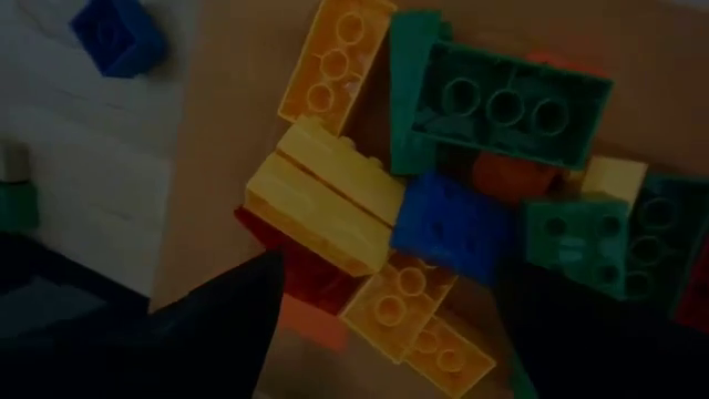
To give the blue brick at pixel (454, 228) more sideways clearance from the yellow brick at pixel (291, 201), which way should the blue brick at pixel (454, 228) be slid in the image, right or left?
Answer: right
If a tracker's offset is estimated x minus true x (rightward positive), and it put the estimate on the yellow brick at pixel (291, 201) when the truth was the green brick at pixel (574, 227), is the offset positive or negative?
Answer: negative
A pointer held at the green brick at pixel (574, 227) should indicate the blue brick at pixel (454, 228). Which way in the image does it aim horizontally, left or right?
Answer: left
